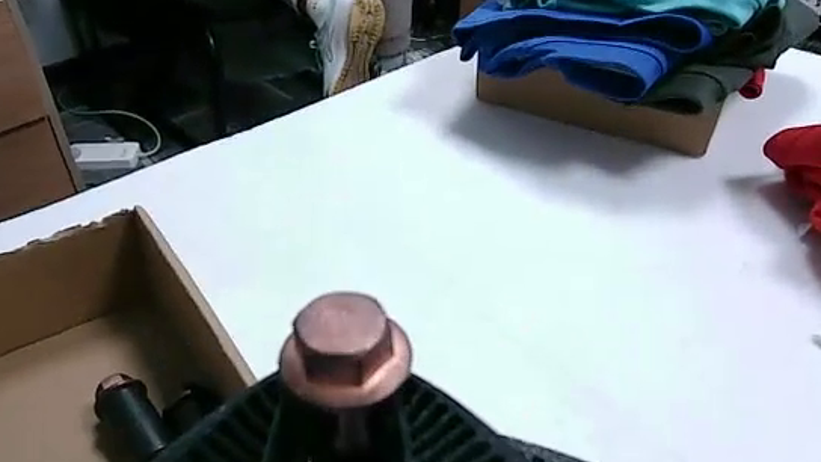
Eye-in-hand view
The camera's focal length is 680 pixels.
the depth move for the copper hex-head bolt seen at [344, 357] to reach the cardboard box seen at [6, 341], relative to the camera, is farther
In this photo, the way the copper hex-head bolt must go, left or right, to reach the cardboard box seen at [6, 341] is left.
